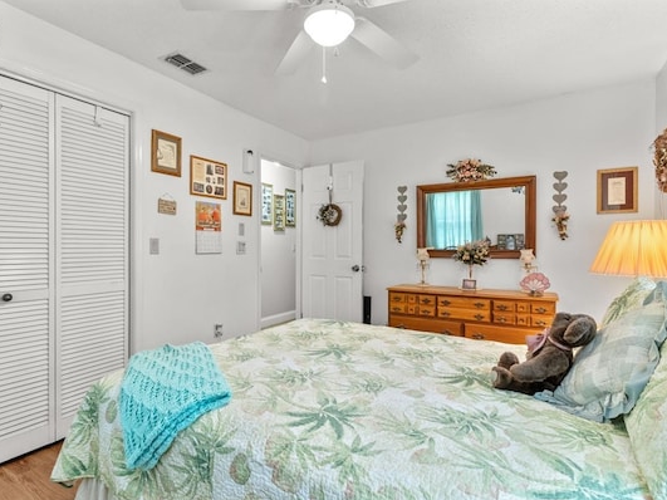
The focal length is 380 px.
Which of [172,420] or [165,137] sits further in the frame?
[165,137]

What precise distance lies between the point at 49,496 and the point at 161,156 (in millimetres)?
2252

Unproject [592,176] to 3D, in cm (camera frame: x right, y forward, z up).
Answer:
(215, 331, 61)

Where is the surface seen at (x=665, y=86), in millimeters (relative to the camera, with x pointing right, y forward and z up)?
(2341, 2847, 1158)

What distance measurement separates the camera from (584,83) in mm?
3162

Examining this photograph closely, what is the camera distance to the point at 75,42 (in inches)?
93.0

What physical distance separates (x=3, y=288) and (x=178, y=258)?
3.93ft

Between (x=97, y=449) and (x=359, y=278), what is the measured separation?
3081 millimetres

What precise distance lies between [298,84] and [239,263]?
1707mm

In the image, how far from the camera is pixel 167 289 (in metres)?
2.98

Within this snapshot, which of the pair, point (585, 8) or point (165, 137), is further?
point (165, 137)

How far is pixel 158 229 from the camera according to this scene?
114 inches

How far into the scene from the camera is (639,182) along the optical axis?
3148mm

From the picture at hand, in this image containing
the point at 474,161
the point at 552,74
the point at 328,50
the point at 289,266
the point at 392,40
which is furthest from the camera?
the point at 289,266

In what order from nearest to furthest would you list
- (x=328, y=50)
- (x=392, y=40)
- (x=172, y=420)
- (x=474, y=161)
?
(x=172, y=420), (x=392, y=40), (x=328, y=50), (x=474, y=161)

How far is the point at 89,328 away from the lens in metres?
2.46

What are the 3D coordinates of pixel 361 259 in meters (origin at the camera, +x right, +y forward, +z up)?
(0.30, 4.20, -0.11)

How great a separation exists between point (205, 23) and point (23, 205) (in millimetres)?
1499

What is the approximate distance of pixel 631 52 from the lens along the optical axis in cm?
267

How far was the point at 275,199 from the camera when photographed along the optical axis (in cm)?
572

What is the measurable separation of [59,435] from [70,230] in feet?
4.22

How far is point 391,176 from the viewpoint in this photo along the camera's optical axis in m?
4.20

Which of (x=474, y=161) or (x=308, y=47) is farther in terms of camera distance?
(x=474, y=161)
